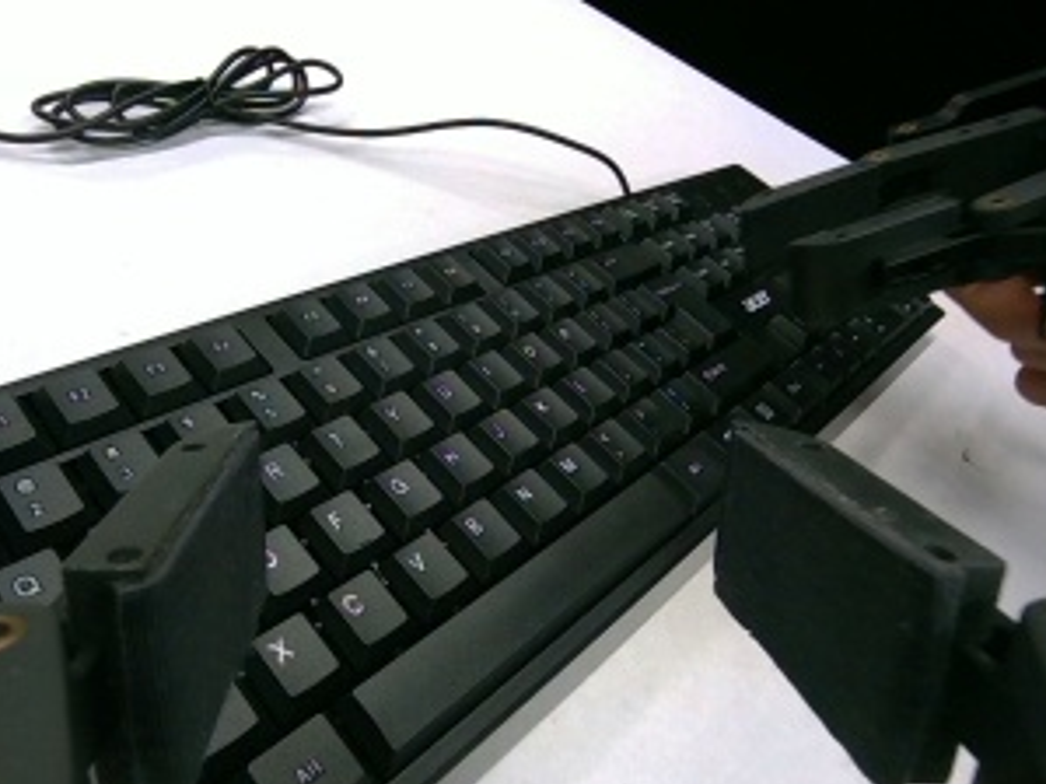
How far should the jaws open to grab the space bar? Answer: About 0.6 inches.
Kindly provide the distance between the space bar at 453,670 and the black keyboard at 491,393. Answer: Estimated: 3.4 inches.
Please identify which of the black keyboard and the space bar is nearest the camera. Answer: The space bar, by the look of it.
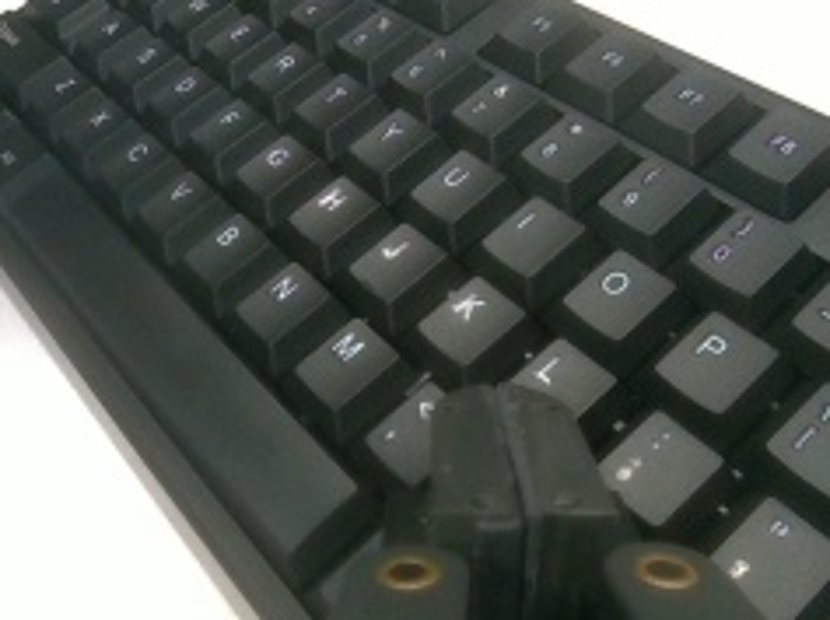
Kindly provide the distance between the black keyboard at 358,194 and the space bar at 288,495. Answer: Estimated: 2.4 inches.
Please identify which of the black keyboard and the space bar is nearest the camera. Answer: The space bar, by the look of it.
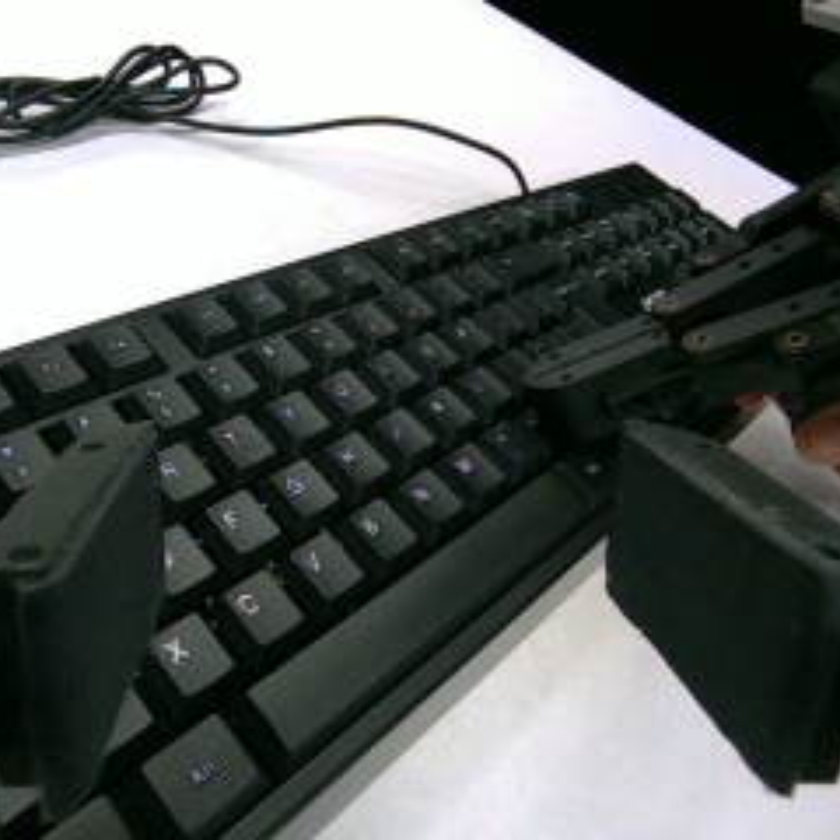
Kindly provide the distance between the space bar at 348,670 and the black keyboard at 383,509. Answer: Estimated: 1.7 inches.
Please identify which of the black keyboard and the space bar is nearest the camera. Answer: The space bar, by the look of it.
